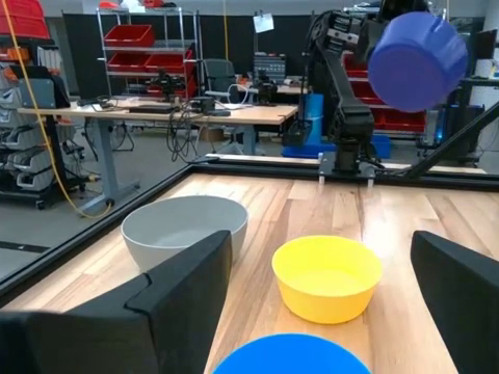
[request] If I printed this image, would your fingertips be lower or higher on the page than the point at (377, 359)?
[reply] The fingertips are higher in the image.
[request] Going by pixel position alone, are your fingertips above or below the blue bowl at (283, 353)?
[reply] In the image, the fingertips are above the blue bowl at (283, 353).
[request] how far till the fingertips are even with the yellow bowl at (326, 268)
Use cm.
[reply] Roughly 26.3 centimeters.
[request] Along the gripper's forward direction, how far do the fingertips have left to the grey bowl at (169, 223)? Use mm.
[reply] 339 millimeters ahead.
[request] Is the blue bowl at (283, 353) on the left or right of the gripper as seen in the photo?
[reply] Should be left.
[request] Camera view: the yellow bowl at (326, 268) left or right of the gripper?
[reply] Should be right.
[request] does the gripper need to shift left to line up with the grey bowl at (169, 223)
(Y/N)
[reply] Y
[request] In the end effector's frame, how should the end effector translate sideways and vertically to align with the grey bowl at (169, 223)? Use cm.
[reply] Shift 18.9 centimeters to the left and 15.5 centimeters down.
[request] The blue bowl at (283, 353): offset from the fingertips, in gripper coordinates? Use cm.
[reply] In the end effector's own frame, reaching the blue bowl at (283, 353) takes a move of 1.9 centimeters to the left, 15.3 centimeters down and 10.5 centimeters forward.
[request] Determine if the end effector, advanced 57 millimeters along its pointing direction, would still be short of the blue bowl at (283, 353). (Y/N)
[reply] Y
